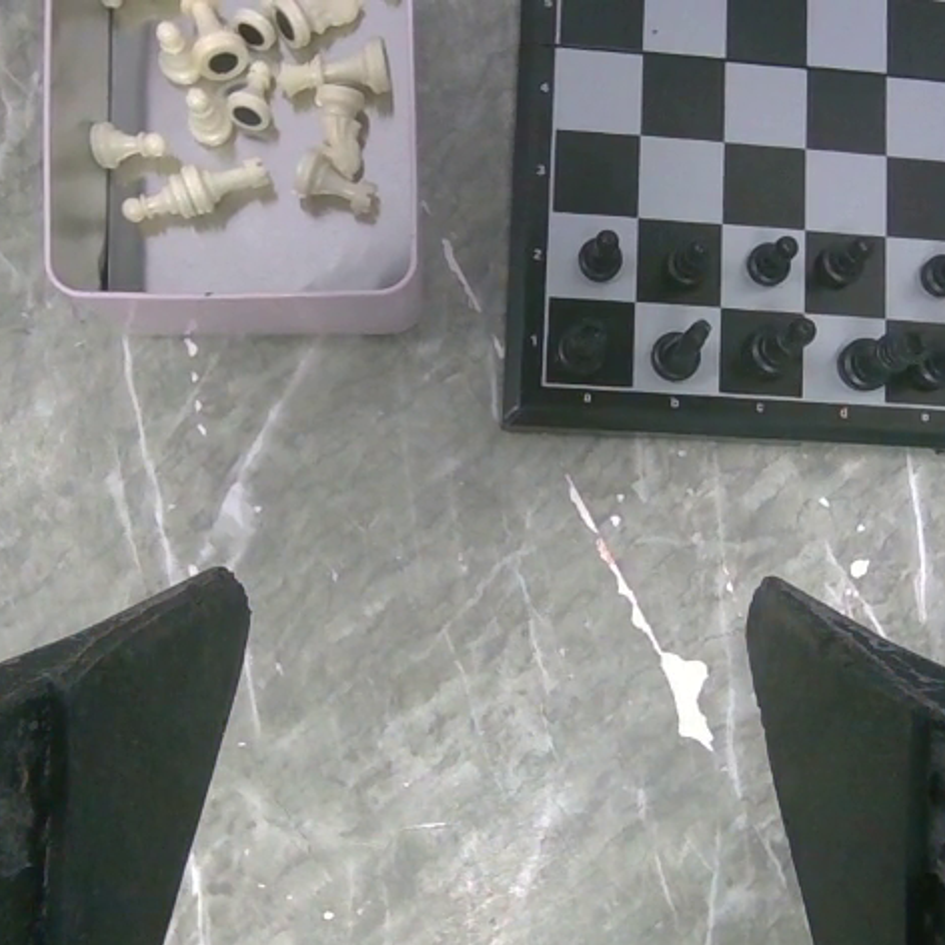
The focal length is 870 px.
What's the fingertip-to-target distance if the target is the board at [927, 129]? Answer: 0.284 meters
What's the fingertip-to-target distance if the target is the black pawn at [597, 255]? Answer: 0.181 meters
